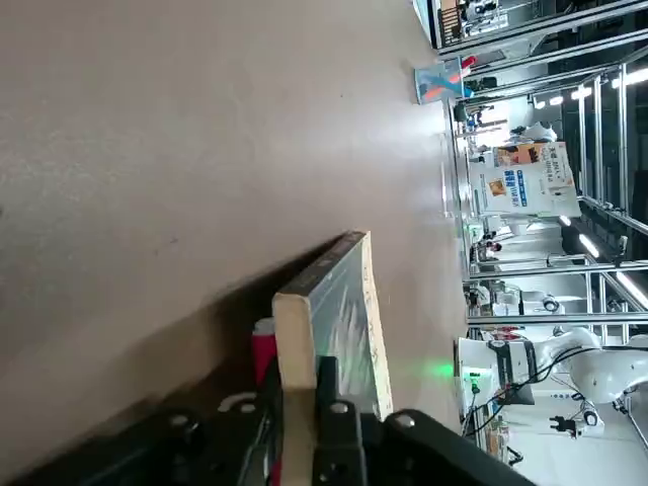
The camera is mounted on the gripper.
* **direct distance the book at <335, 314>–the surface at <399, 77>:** 24.3 in.
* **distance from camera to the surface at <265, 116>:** 8.5 in.
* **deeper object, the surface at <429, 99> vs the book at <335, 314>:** The surface at <429, 99>.
